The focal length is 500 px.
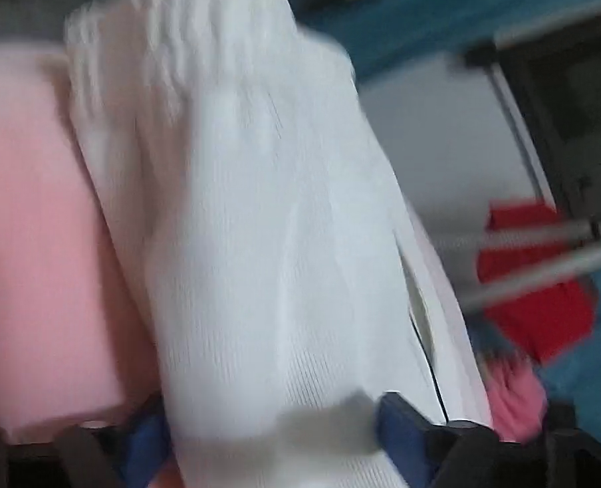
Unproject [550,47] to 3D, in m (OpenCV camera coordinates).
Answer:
(0.876, -0.702, 1.497)

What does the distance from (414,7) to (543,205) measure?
2.520 feet

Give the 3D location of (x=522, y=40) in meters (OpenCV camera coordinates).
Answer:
(0.780, -0.725, 1.529)

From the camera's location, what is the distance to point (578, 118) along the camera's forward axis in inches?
58.63

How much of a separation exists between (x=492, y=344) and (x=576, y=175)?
26.19 inches

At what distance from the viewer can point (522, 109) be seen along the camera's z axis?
154.1cm

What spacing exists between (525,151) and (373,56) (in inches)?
23.00

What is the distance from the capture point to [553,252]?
1.162 metres

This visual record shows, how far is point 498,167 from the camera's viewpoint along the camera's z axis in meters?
1.527

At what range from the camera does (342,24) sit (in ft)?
5.172

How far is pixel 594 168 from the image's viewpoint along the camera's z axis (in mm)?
1466

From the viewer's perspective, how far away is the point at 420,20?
1.487 m

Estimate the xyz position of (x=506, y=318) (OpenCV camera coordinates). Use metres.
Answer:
(0.546, 0.188, 1.226)

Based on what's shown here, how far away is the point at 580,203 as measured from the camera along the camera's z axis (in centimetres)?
149.8

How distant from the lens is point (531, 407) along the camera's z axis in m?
1.279

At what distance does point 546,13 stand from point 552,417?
127.9 cm
